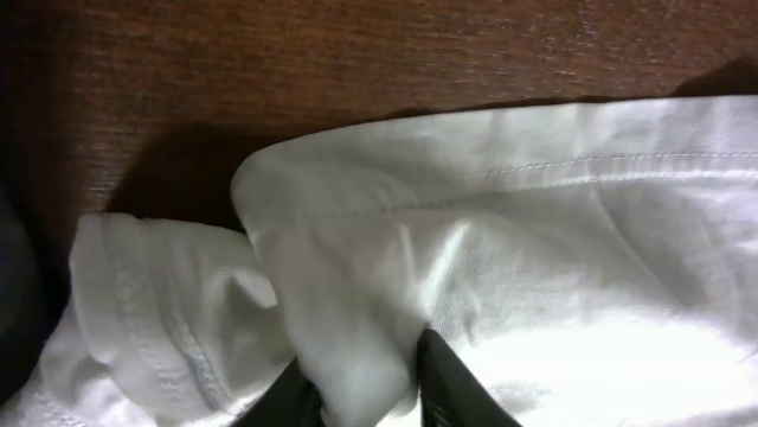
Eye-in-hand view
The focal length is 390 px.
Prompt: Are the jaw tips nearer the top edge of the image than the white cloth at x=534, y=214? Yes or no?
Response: no

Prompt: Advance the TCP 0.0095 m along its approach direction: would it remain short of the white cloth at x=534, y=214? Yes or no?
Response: yes

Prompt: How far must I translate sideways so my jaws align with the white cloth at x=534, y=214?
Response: right: 0.043 m

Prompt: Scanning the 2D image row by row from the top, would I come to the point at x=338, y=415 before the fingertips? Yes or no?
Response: no

